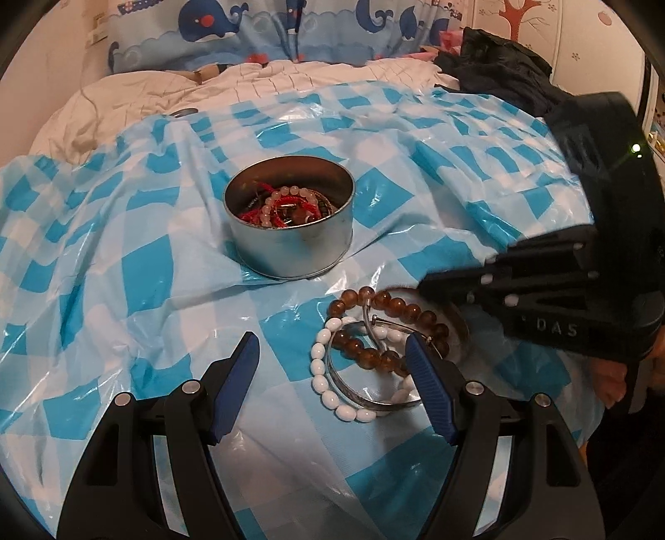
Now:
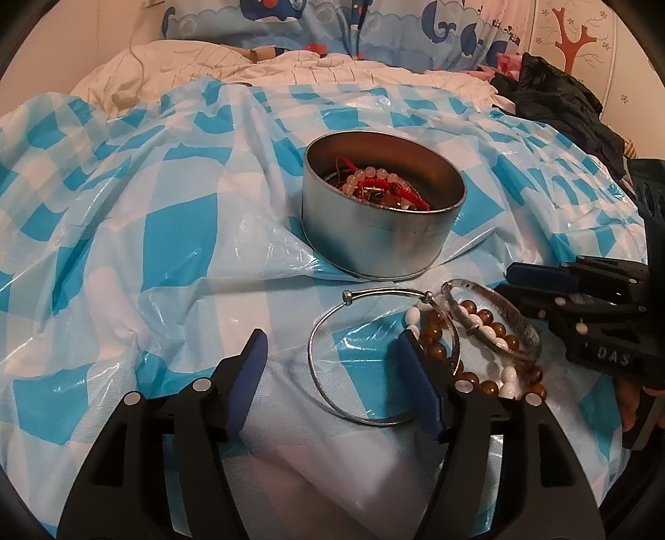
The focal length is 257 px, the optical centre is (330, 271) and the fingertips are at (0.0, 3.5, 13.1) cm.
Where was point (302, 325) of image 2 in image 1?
[238, 322]
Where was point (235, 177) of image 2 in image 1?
[183, 214]
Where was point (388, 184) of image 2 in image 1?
[297, 199]
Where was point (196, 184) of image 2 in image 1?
[153, 227]
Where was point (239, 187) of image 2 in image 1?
[186, 223]
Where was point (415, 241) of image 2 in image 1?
[319, 244]
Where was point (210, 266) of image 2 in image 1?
[172, 290]
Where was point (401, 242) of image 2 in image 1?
[308, 248]
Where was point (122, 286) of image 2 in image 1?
[113, 316]
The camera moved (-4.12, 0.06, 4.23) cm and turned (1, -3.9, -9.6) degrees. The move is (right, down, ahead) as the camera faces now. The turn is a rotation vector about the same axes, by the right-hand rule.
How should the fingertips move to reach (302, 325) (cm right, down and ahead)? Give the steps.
In image 1: (238, 322)
Lens distortion: too large to triangulate
Depth: about 12.1 cm
Right of the camera = (x - centre x) * depth / focal length = (302 - 330) * 12.1 / 257 = -1.3 cm
Down from the camera = (y - centre y) * depth / focal length = (325 - 271) * 12.1 / 257 = 2.5 cm
Offset = (right, down, depth) - fingertips = (-1.3, 2.5, 12.1) - (0.0, 3.5, 13.1) = (-1.3, -1.0, -1.0) cm
If I closed now, would that point be between the fingertips? maybe
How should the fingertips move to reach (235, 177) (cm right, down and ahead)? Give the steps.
In image 1: (183, 214)
Lens distortion: too large to triangulate
Depth: about 17.3 cm
Right of the camera: about -7.1 cm
Down from the camera: about -6.9 cm
Offset = (right, down, depth) - fingertips = (-7.1, -6.9, 17.3) - (0.0, 3.5, 13.1) = (-7.1, -10.4, 4.2) cm
If I closed now, would that point be between the fingertips? no
